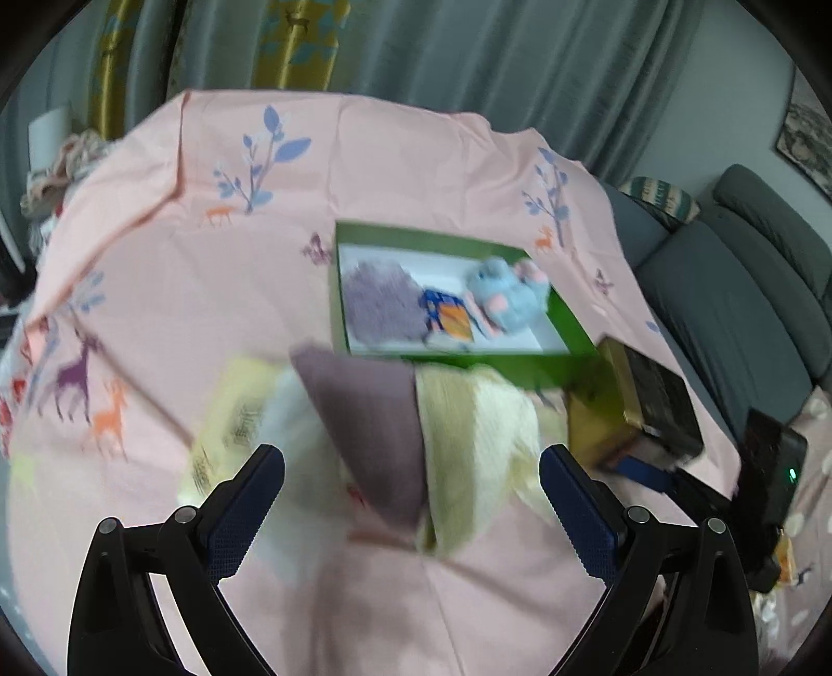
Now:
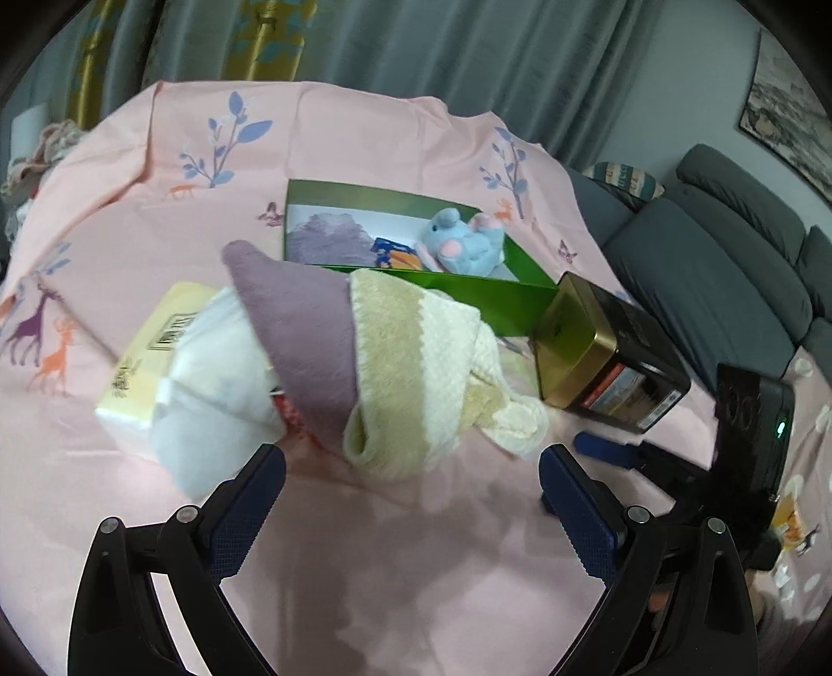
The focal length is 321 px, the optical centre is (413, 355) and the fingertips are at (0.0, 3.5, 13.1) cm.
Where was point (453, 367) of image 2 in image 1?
[500, 452]
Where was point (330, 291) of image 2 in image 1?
[397, 391]
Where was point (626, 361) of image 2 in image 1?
[649, 435]
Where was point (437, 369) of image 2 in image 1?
[487, 458]
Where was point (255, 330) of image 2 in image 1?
[328, 430]
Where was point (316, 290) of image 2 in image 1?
[384, 391]
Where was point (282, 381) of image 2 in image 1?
[356, 479]
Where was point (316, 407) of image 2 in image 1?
[388, 501]
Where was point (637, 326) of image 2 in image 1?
[663, 394]
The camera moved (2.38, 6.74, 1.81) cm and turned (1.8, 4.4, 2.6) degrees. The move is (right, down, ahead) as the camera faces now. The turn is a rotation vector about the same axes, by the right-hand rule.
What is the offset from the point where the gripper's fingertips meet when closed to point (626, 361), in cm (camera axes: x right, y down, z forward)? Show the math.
In image 1: (649, 435)
Lens distortion: too large to triangulate
Estimated depth: about 22.8 cm
Right of the camera: about 18.0 cm
Down from the camera: about 0.5 cm
From the fingertips = (right, down, depth) - fingertips = (18.0, 0.5, 22.8) - (0.0, 3.5, 13.1) = (18.0, -3.0, 9.7) cm
Between the fingers? no
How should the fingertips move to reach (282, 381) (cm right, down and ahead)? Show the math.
In image 1: (356, 479)
Lens distortion: too large to triangulate
Estimated depth: about 13.6 cm
Right of the camera: about -5.9 cm
Down from the camera: about 1.2 cm
From the fingertips = (right, down, depth) - fingertips = (-5.9, 1.2, 13.6) - (0.0, 3.5, 13.1) = (-5.9, -2.3, 0.5) cm
Between the fingers? no
